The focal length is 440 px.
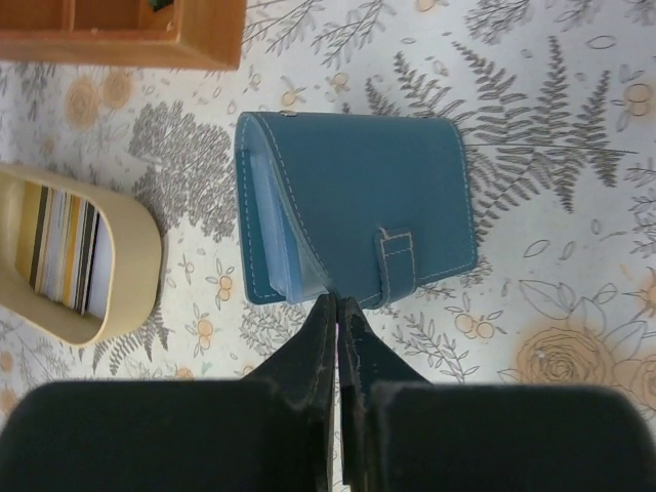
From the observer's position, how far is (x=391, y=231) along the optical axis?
15.9 centimetres

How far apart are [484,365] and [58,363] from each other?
1.125ft

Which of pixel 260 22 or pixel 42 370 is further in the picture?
pixel 42 370

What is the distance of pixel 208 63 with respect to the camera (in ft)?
0.859

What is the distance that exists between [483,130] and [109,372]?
0.317 m

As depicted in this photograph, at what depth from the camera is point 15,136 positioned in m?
0.381

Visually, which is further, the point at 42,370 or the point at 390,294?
the point at 42,370

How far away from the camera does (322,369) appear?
84 millimetres

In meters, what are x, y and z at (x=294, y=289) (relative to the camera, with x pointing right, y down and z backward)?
(-0.013, 0.017, -0.169)

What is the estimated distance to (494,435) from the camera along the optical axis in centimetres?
3.0

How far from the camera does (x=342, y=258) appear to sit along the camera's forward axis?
0.490 ft

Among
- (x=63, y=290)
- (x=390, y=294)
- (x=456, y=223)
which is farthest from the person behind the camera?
(x=63, y=290)

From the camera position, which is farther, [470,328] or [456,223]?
[470,328]

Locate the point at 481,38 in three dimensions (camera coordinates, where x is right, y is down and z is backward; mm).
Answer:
(72, -98, -207)

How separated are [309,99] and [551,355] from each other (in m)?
0.182

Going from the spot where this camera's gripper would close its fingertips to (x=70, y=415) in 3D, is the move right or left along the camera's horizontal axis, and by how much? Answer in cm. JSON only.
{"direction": "left", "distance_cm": 2.3}

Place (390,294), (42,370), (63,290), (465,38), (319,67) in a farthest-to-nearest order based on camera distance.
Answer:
(42,370)
(63,290)
(319,67)
(465,38)
(390,294)

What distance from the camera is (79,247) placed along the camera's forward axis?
32.9cm

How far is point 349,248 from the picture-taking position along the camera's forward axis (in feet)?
0.494

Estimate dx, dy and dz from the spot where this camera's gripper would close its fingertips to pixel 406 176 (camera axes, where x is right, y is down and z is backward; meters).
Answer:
(0.026, -0.046, -0.018)

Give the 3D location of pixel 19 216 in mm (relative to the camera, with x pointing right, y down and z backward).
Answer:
(-251, -24, -366)

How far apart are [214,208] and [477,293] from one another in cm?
16.9

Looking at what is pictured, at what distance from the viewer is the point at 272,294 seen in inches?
7.44

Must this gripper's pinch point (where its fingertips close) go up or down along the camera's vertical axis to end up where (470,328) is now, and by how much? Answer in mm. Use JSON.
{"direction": "down", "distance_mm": 21}

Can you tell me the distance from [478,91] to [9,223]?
0.374 m

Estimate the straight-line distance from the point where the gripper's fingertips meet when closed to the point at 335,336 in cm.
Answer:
4.2

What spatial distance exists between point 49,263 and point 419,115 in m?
0.304
